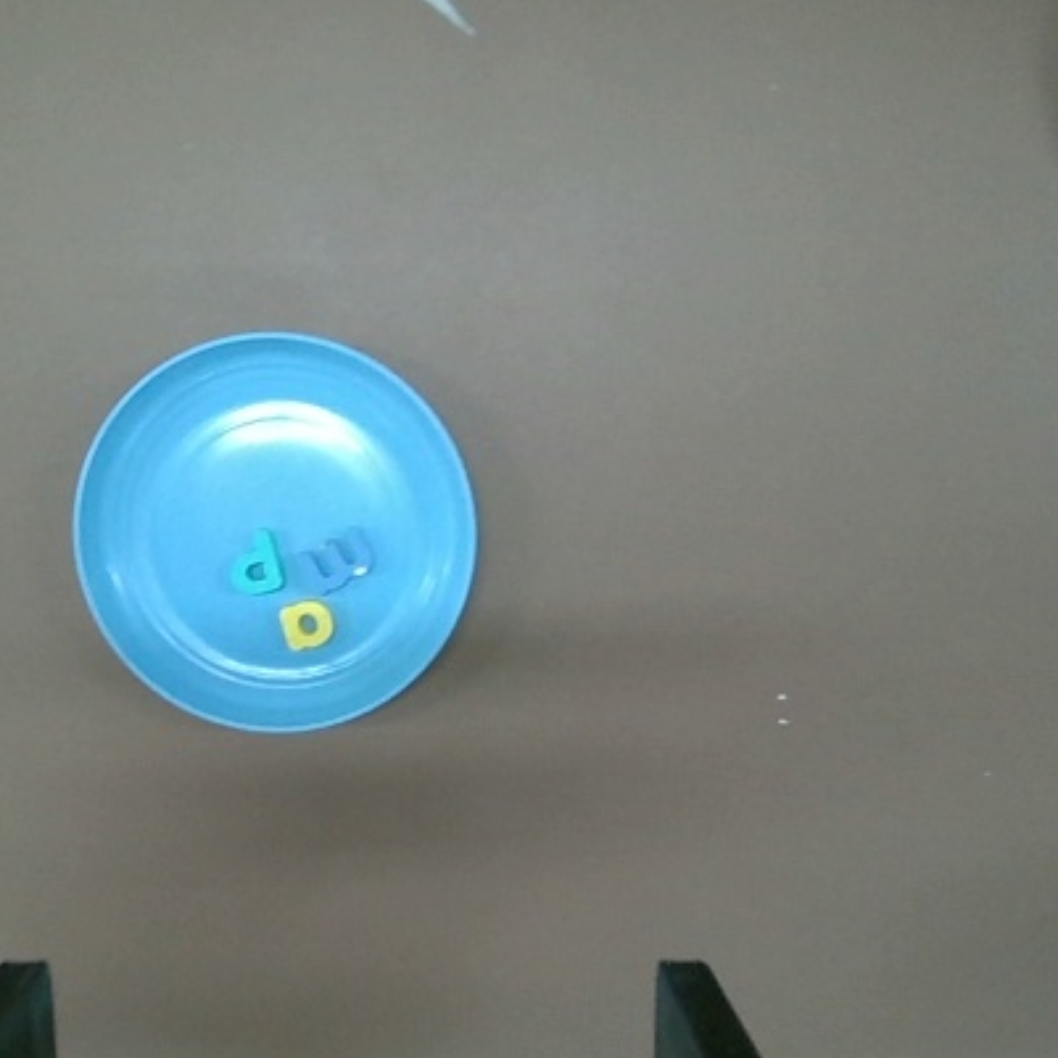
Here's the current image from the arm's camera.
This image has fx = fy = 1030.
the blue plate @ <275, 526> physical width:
19.7 cm.
